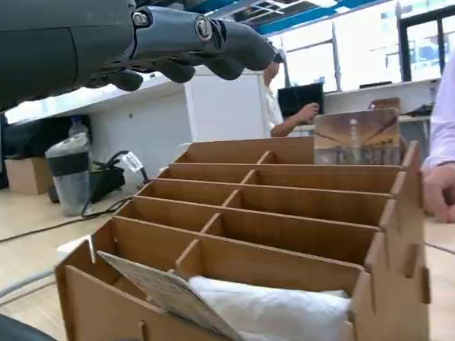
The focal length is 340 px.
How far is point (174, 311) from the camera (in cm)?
16.3
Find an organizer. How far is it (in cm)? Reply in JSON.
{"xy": [249, 217], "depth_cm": 21.1}
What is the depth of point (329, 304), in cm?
14.2
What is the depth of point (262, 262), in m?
0.182
